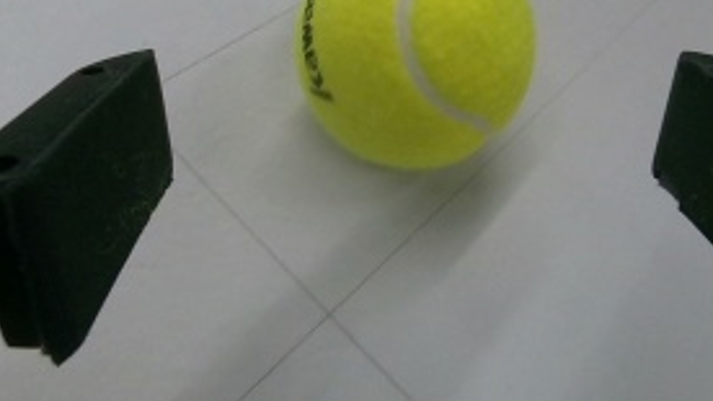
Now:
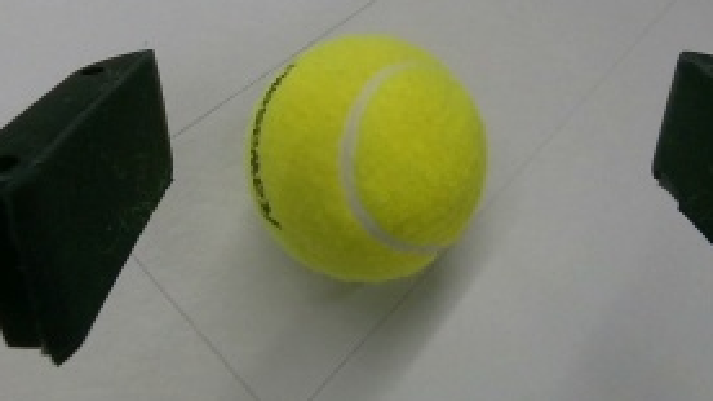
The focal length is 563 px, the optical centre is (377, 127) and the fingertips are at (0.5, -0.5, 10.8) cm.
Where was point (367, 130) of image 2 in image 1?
out of view
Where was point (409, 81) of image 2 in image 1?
out of view
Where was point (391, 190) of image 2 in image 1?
[447, 47]
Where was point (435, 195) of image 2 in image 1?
[489, 58]
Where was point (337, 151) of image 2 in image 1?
[393, 9]
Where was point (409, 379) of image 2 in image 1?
[457, 273]
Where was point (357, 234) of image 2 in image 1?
[413, 94]
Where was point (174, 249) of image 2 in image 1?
[218, 149]
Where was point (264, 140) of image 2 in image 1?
[319, 10]
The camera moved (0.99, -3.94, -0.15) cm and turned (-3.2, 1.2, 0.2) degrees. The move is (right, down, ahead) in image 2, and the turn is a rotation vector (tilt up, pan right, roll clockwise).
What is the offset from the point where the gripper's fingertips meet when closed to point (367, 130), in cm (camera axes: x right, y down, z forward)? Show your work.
In image 1: out of view, so can't triangulate
Estimated depth ≈ 12.8 cm
Right of the camera = (x - centre x) · depth / focal length = (367 - 377) · 12.8 / 563 = -0.2 cm
Down from the camera = (y - centre y) · depth / focal length = (130 - 127) · 12.8 / 563 = 0.1 cm
From the fingertips = (right, down, depth) - fingertips = (-0.2, 0.1, 12.8) - (0.5, -0.5, 10.8) = (-0.7, 0.6, 2.0) cm
Between the fingers? no
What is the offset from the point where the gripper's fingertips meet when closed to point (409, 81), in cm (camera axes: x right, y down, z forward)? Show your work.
In image 1: out of view, so can't triangulate
Estimated depth ≈ 13.6 cm
Right of the camera = (x - centre x) · depth / focal length = (409 - 377) · 13.6 / 563 = 0.8 cm
Down from the camera = (y - centre y) · depth / focal length = (81 - 127) · 13.6 / 563 = -1.1 cm
From the fingertips = (right, down, depth) - fingertips = (0.8, -1.1, 13.6) - (0.5, -0.5, 10.8) = (0.3, -0.6, 2.8) cm
Between the fingers? no
